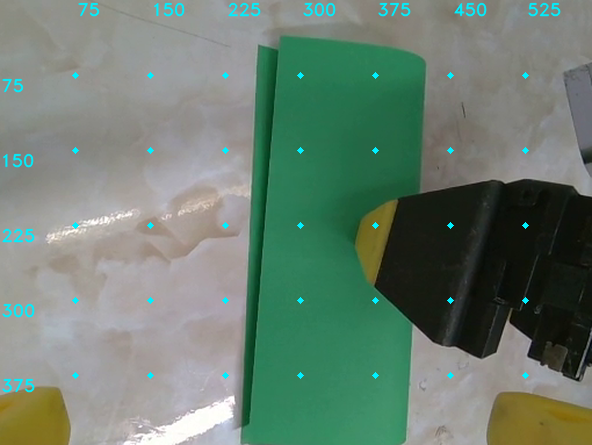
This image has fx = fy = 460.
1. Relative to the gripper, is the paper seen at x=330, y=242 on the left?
No
